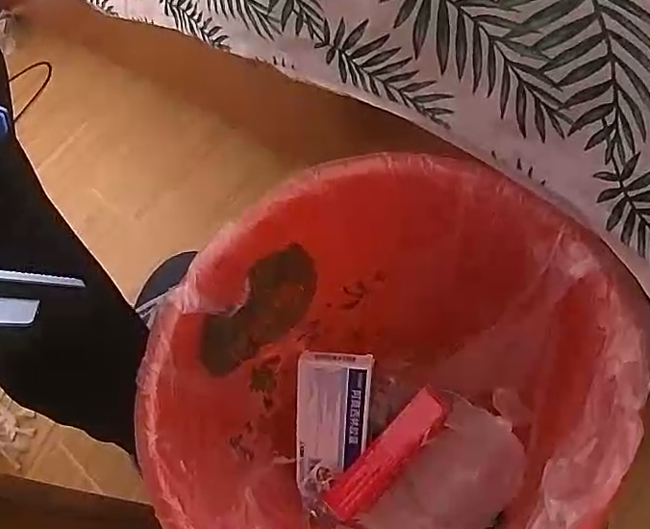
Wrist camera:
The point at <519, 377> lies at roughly 18.2 inches from the camera.
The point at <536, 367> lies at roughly 16.8 inches from the camera.
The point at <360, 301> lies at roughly 19.3 inches from the camera.
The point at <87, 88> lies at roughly 38.2 inches from the camera.
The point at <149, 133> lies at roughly 34.2 inches from the camera.
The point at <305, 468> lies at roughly 21.1 inches from the camera.
